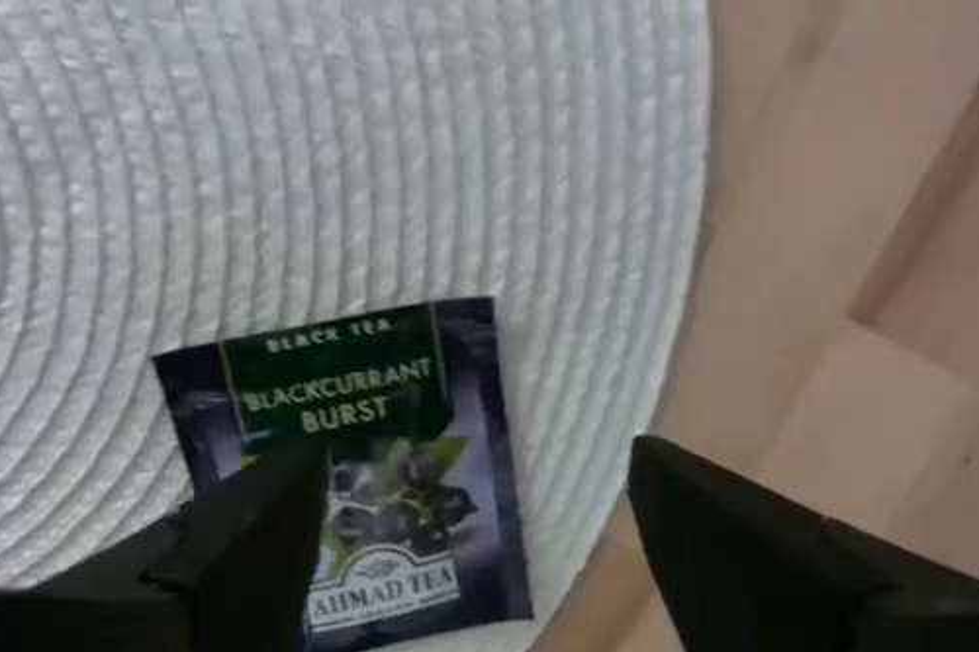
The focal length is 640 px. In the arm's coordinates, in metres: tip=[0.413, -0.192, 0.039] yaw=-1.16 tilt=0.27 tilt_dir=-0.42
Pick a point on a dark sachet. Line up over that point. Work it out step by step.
Dark sachet: at (374, 382)
Spot straight below the gripper: (459, 431)
Offset right in the image ≈ -0.017 m
Offset up in the image ≈ 0.011 m
Image right, in the arm's axes = (cos(yaw), sin(yaw)) = (cos(-1.16), sin(-1.16)) = (0.399, -0.917)
Image up, in the arm's axes = (-sin(yaw), cos(yaw)) = (0.917, 0.399)
Move = offset right × image right + offset up × image up = -0.017 × (0.399, -0.917) + 0.011 × (0.917, 0.399) = (0.003, 0.020) m
Target = tip + move = (0.413, -0.192) + (0.003, 0.020) = (0.416, -0.172) m
Distance to move = √(0.003² + 0.020²) = 0.02022 m
Lined up to begin with (within 0.02 m)? 0.02022 ≥ 0.02, so no
